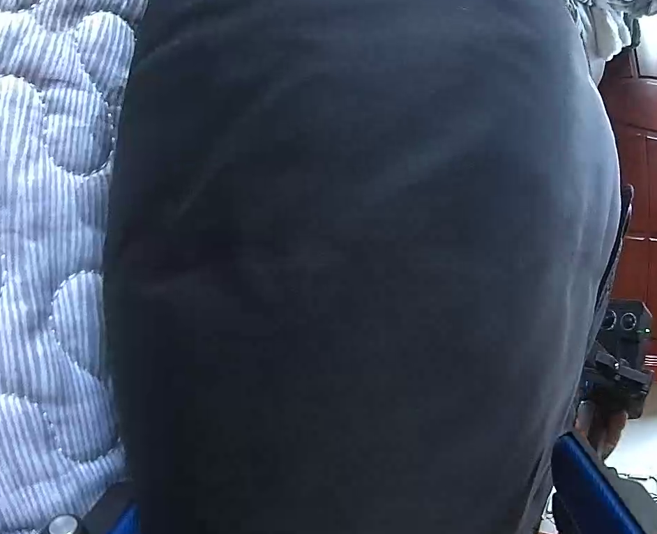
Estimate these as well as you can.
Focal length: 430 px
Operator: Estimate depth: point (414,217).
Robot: 6.6 centimetres
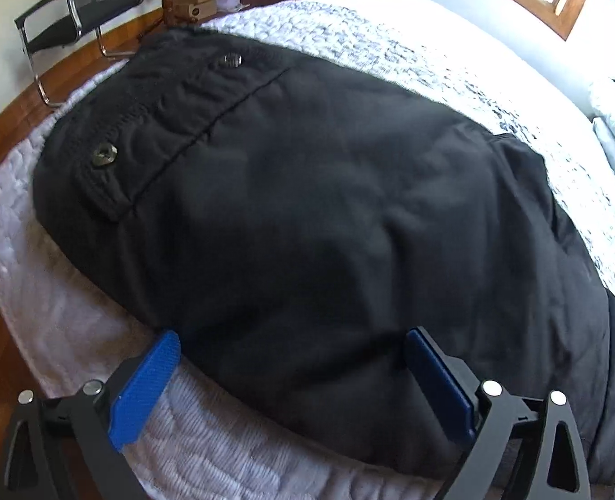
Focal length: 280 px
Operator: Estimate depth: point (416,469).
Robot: 9.3 centimetres
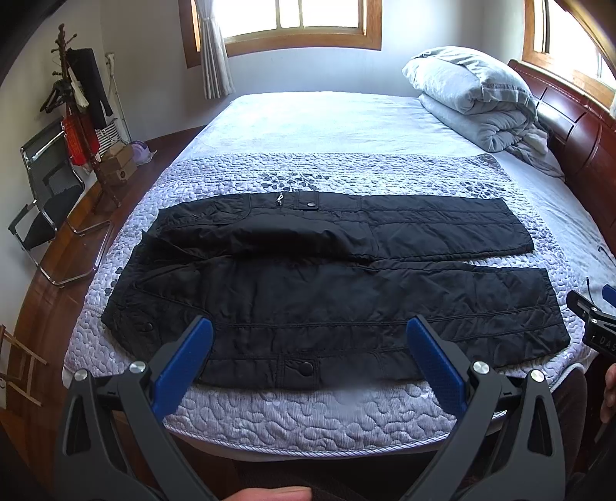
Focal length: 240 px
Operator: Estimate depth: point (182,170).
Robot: 69.8 centimetres
